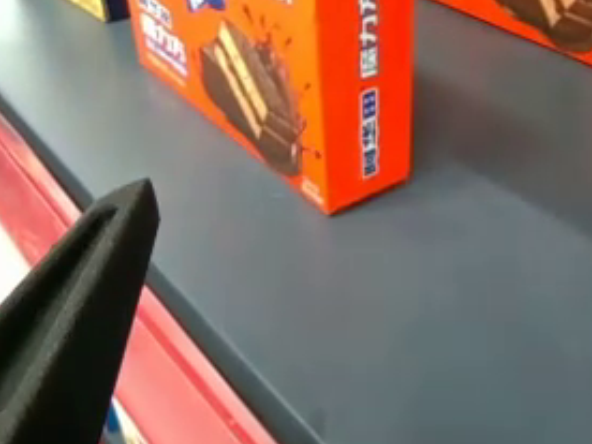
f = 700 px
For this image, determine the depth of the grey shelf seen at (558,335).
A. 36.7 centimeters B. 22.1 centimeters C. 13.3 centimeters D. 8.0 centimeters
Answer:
B
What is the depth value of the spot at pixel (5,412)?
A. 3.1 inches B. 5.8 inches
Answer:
A
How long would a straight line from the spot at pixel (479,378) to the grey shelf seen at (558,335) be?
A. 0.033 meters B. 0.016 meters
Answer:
A
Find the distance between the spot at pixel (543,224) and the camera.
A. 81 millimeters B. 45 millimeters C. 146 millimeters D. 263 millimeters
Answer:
D
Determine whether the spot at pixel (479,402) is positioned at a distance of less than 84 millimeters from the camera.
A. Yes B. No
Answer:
B
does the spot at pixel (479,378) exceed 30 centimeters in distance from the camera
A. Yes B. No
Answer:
B
